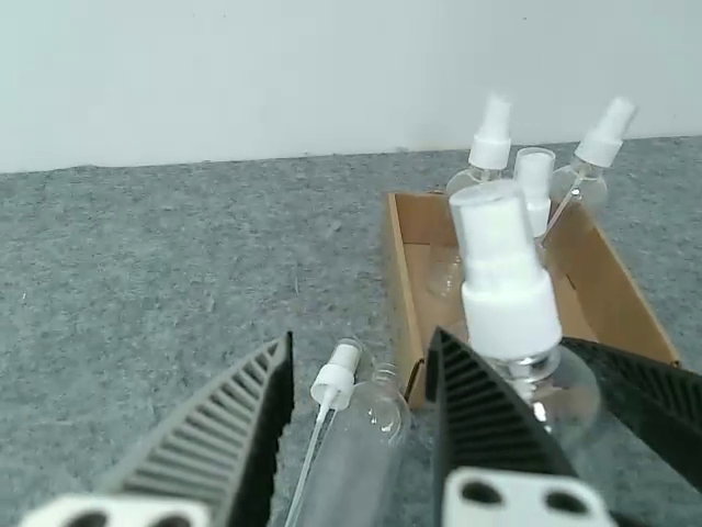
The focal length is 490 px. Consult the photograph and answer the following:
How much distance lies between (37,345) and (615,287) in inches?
15.12

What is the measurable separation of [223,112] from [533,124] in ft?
1.08

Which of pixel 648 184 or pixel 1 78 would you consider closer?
pixel 1 78

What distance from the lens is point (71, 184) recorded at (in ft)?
1.45

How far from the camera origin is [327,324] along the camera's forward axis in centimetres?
34.8

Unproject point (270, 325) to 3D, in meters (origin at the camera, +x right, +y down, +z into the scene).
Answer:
(-0.055, 0.042, 0.344)

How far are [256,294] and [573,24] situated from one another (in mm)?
394

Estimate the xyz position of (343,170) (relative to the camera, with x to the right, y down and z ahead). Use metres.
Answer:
(-0.005, -0.094, 0.491)

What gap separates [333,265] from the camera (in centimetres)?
39.3

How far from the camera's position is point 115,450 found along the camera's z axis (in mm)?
275

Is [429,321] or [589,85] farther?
[589,85]

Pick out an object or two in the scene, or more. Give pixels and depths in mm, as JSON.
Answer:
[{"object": "box", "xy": [405, 276], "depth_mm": 313}]

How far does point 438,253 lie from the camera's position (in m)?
0.40

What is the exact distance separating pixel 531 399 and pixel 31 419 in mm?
281

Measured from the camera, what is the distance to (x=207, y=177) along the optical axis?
1.532 feet

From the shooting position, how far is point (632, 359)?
157 millimetres

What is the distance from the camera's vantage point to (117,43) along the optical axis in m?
0.40

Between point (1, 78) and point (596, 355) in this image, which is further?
point (1, 78)
